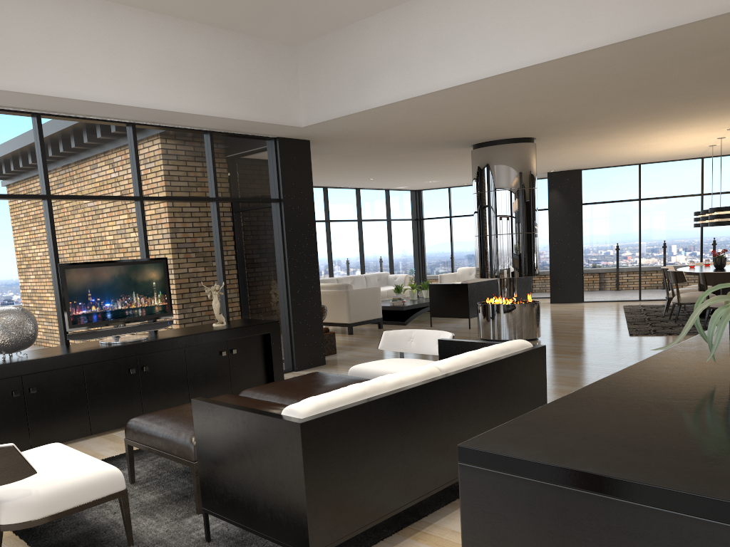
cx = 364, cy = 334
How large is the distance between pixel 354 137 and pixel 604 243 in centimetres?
741

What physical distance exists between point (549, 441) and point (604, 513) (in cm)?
18

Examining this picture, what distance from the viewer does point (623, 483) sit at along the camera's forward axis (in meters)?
0.91

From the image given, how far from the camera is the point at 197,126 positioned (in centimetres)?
634

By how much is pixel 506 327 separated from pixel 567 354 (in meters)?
1.27

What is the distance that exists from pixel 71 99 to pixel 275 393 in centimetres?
293

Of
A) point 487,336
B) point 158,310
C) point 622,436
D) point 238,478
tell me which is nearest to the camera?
point 622,436

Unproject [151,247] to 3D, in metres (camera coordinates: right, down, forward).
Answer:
(-2.12, -0.86, 6.24)

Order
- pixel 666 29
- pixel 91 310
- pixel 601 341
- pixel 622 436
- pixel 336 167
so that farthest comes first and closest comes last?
pixel 336 167 → pixel 601 341 → pixel 91 310 → pixel 666 29 → pixel 622 436

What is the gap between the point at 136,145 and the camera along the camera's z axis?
6016mm

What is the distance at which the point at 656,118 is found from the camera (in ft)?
24.7

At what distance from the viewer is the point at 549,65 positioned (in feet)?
16.0

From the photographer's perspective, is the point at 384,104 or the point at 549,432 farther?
the point at 384,104

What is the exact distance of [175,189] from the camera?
252 inches

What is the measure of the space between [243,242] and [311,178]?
1.23 meters

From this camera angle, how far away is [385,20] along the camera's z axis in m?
5.76

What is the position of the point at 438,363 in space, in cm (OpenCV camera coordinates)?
(38, 16, 331)

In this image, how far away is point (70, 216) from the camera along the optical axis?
5.66m

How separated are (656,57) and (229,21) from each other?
3.74m

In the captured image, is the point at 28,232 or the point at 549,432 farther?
the point at 28,232

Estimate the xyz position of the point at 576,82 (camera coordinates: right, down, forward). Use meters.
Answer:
(1.85, -2.20, 5.51)

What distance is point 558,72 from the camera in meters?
5.11

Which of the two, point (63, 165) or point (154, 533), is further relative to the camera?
point (63, 165)
